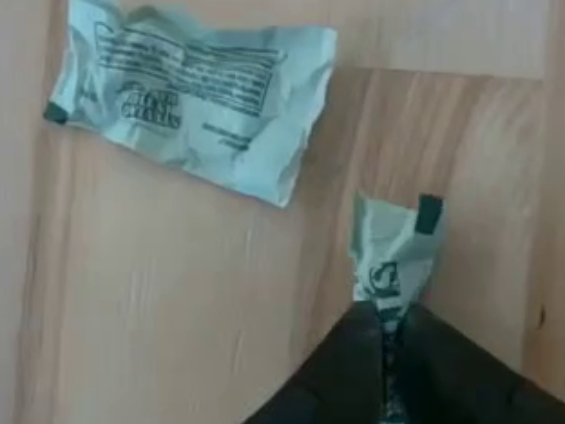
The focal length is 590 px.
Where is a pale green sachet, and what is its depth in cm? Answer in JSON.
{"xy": [196, 95], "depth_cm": 11.3}
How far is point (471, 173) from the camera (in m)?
0.111
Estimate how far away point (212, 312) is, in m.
0.116
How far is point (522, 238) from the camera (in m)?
0.110
